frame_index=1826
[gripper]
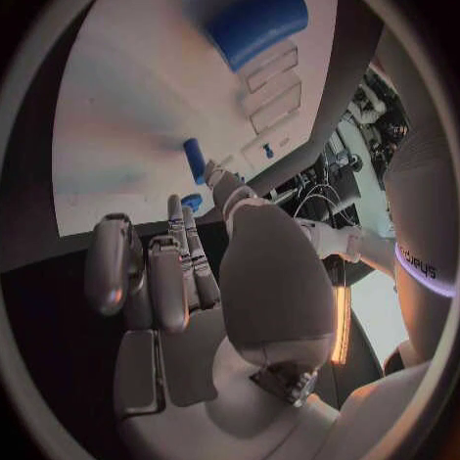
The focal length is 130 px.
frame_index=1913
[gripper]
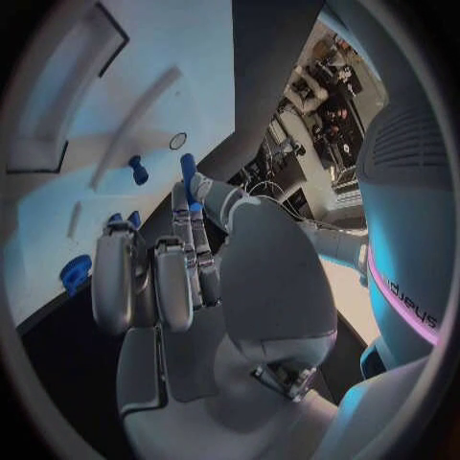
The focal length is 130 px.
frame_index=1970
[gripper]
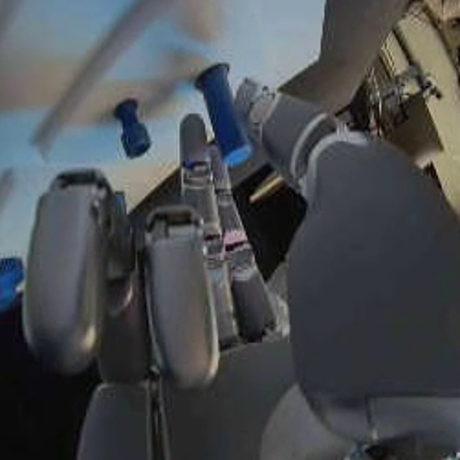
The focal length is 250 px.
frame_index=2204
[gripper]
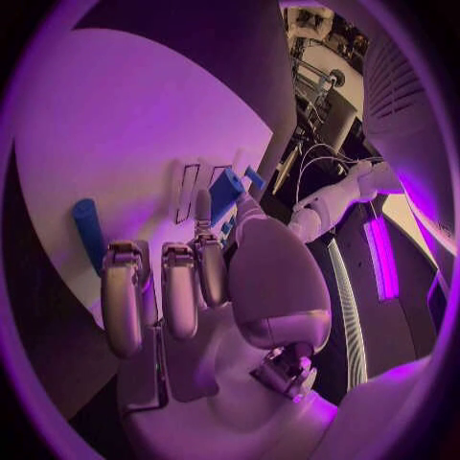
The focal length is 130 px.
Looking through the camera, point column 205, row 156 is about 5.3 inches away.
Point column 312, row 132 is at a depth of 21.0 inches.
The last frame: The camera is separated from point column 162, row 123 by 2.9 inches.
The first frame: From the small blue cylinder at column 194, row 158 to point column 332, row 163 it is 66.3 inches.
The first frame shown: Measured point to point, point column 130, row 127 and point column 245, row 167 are 9.0 inches apart.
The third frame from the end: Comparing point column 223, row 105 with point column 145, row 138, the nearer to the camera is point column 145, row 138.
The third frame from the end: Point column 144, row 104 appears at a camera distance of 2.6 inches.
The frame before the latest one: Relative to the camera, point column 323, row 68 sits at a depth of 9.4 inches.
